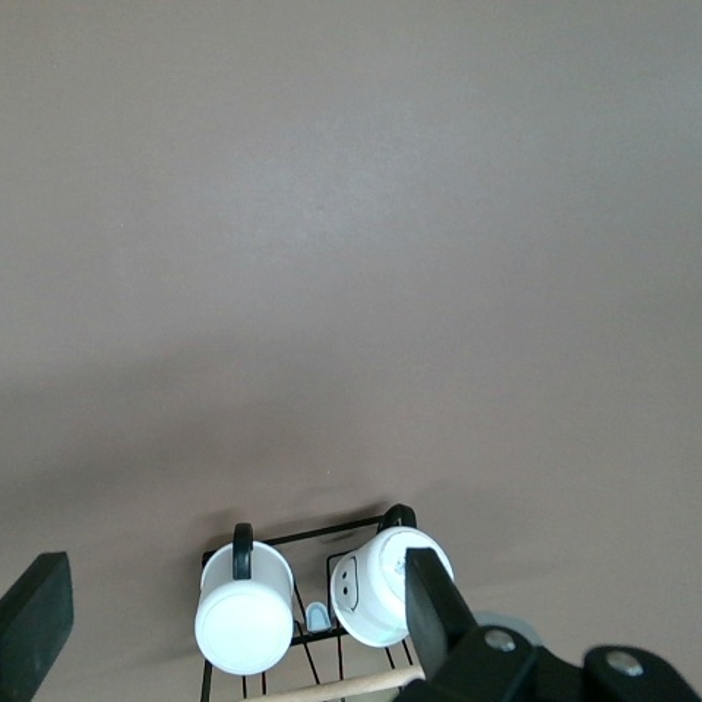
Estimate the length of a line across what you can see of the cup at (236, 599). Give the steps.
Physical size ≈ 8.2 cm
Endpoints: (199, 599), (291, 599)
Apparent size = 291 - 199 = 92 px
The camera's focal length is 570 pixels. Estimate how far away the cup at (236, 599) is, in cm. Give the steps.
Distance from the camera = focal length · physical size / apparent size = 570 · 8.2 / 92 = 50.8 cm
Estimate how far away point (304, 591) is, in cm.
64.2
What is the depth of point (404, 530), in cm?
51.7
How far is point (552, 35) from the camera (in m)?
0.556
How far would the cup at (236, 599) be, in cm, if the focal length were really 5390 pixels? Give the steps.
Distance from the camera = focal length · physical size / apparent size = 5390 · 8.2 / 92 = 480.4 cm
